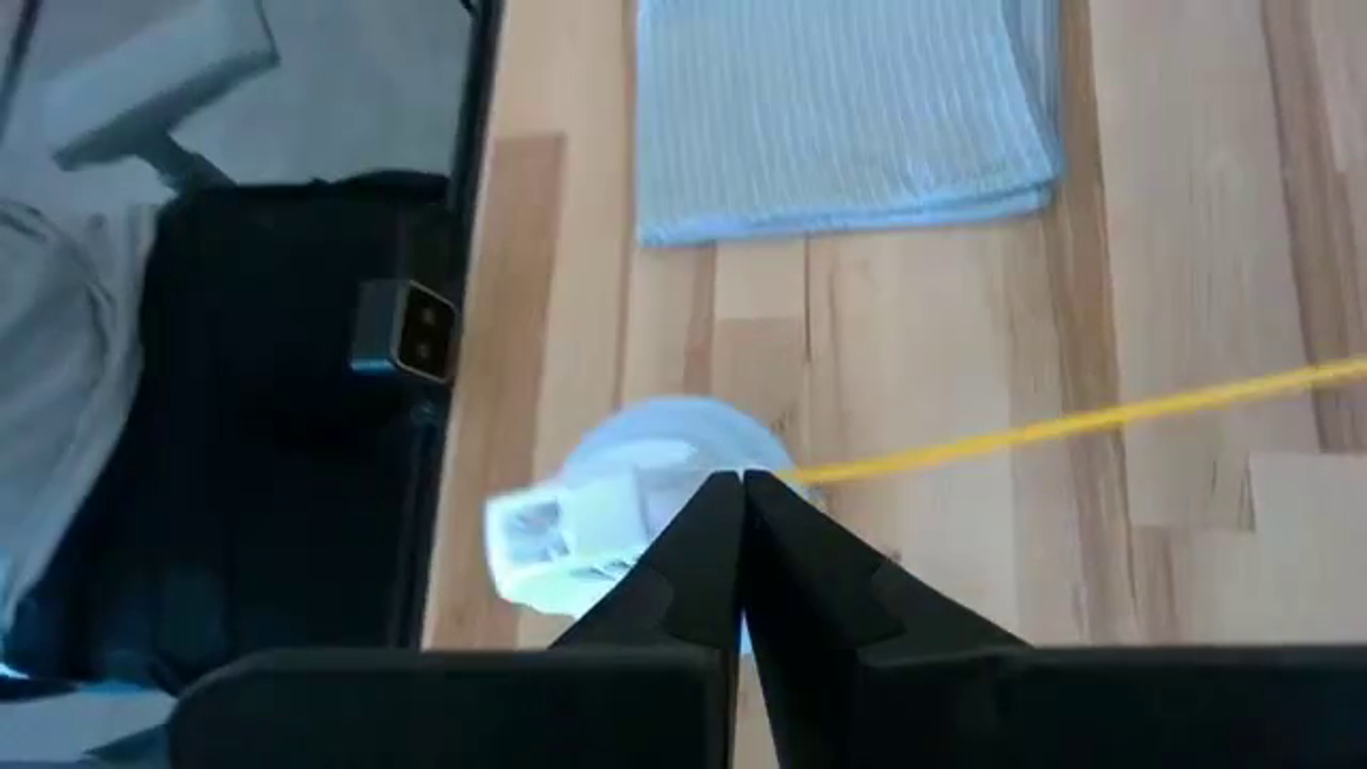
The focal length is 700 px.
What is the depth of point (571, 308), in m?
0.378
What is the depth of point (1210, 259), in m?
0.307
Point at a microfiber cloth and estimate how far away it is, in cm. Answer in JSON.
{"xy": [857, 114], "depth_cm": 35.8}
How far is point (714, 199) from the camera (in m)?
0.367
